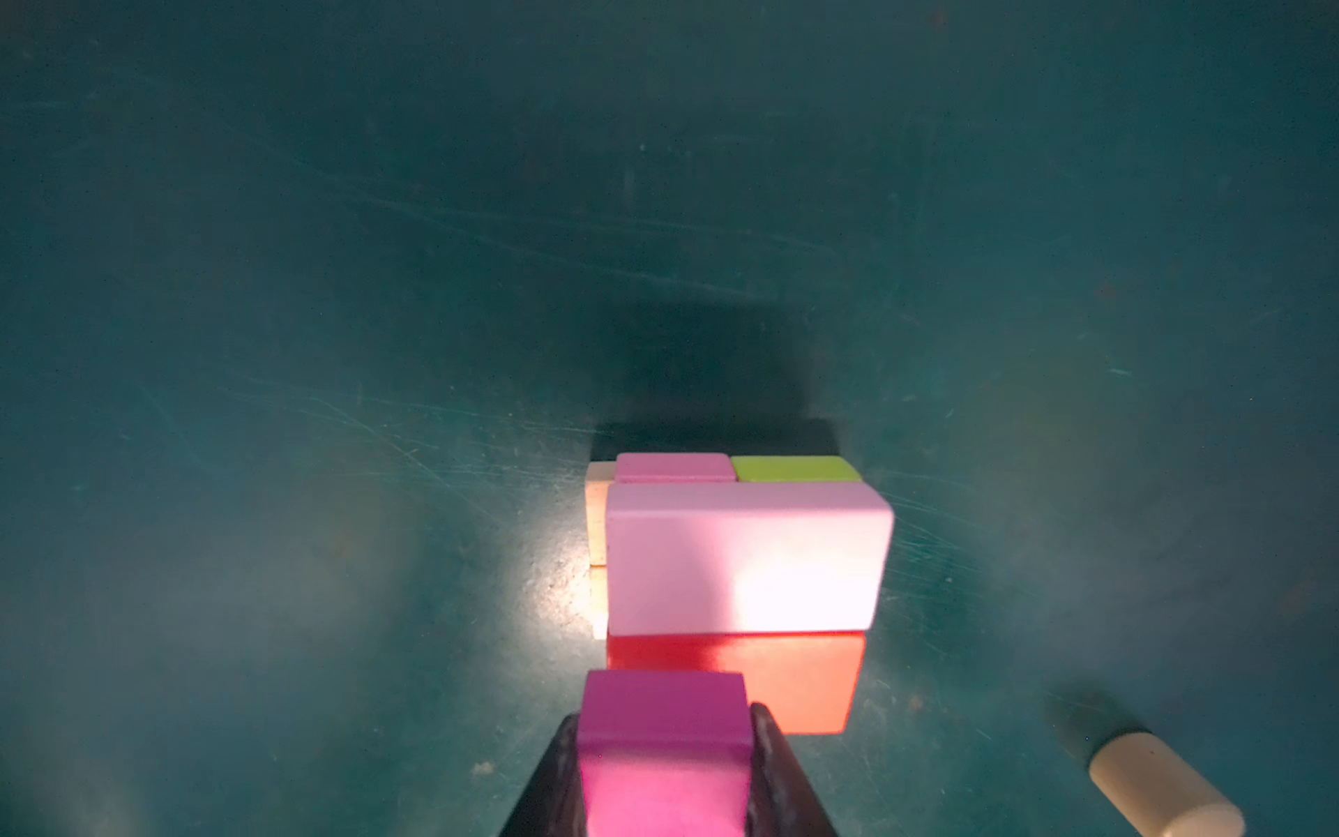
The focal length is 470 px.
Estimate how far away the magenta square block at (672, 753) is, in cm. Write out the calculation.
Actual span ≈ 3.0 cm
Edge pixels: (578, 753), (752, 753)
Span in pixels = 752 − 578 = 174 px
Depth = focal length × actual span ÷ span in pixels = 470 × 3.0 ÷ 174 = 8.1 cm
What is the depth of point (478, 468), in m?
0.138
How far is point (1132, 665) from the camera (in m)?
0.175
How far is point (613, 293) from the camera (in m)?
0.123
